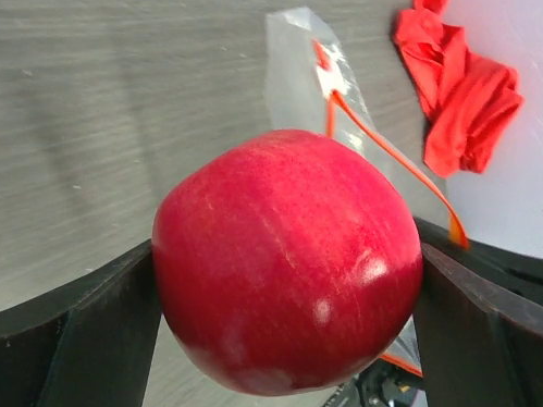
Judging from the image, how far is the red fruit located at (x=285, y=259) from pixel (x=408, y=279), in cm?
=> 3.6
If I'm looking through this camera, how far away is the red fruit located at (x=285, y=259), in cm?
=> 9.8
Could you estimate how far pixel (x=196, y=53) is from the camera, in cm?
=> 33.1
Which is closest to the camera between pixel (x=69, y=48) and pixel (x=408, y=279)?
=> pixel (x=408, y=279)
Checking: how far is pixel (x=336, y=270) from pixel (x=142, y=261), in cm?
=> 5.7
What is the distance between the camera and pixel (x=444, y=288), in cm?
=> 10.7
Camera distance of pixel (x=201, y=11), in cm?
=> 33.3
